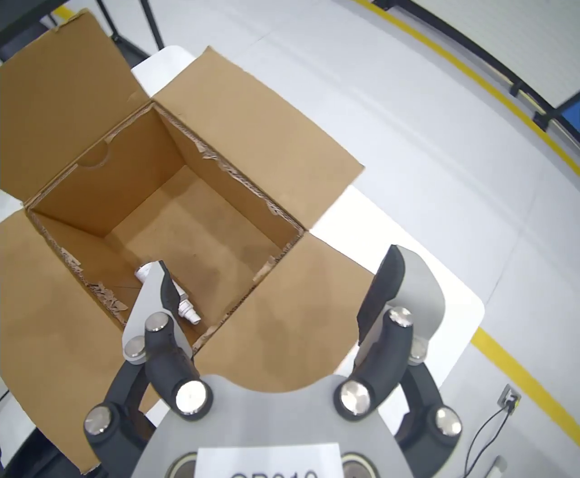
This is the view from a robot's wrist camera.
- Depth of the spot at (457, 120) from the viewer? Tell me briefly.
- About 4.4 feet.
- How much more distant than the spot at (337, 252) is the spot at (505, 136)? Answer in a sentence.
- The spot at (505, 136) sits 3.5 feet further back.
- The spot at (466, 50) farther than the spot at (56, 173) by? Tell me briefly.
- About 3.9 feet.
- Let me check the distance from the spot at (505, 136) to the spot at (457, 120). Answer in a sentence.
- My estimate is 1.2 feet.
